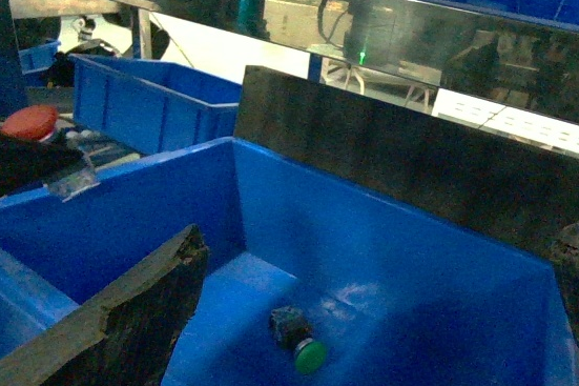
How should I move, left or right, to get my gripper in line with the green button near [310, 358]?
Left.
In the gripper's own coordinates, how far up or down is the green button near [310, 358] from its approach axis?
Down: 35.0 centimetres.
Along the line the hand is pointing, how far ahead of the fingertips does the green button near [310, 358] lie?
19.6 centimetres.
